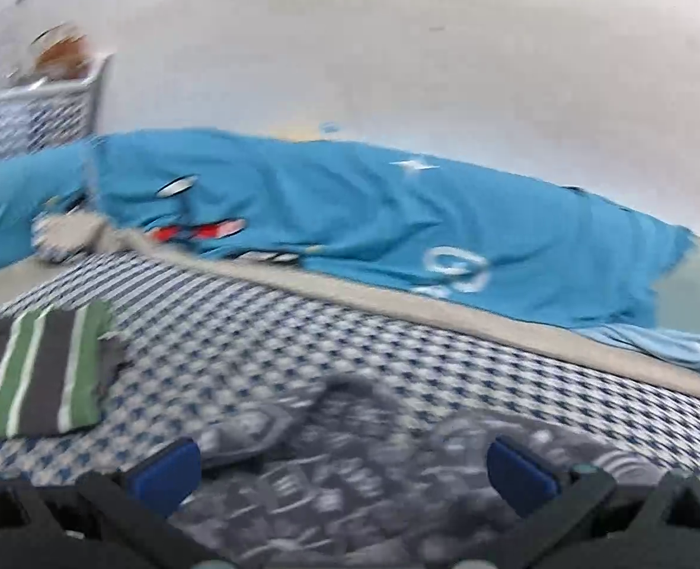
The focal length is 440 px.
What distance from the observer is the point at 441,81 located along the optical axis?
53.5 cm

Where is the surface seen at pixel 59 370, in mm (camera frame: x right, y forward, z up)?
(-260, 329, -70)

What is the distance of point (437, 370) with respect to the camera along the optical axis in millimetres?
427

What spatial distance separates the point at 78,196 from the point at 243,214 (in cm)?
28.6

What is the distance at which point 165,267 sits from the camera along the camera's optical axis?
563 mm

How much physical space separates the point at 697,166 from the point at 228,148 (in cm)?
64.5

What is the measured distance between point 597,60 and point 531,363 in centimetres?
40.0

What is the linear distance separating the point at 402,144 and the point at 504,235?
19.5 cm

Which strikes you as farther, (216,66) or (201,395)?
(216,66)

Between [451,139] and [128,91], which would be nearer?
[451,139]

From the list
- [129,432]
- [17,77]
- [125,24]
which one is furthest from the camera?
[125,24]

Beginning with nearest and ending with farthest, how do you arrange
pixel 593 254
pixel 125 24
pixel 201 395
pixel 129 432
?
pixel 129 432, pixel 201 395, pixel 593 254, pixel 125 24

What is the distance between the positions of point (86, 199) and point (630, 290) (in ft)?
2.537

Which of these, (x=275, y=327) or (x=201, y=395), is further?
(x=275, y=327)

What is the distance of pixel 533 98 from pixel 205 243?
18.79 inches

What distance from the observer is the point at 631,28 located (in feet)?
1.367

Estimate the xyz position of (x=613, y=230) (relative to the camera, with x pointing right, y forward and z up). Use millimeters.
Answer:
(309, 454, 72)

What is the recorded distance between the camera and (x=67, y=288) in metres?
0.482

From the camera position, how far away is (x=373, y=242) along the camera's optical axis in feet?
1.721

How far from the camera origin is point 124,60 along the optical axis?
0.672m

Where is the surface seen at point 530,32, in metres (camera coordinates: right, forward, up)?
(0.231, 0.471, 0.334)

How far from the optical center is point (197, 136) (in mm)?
602

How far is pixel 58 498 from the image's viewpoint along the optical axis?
0.071 m
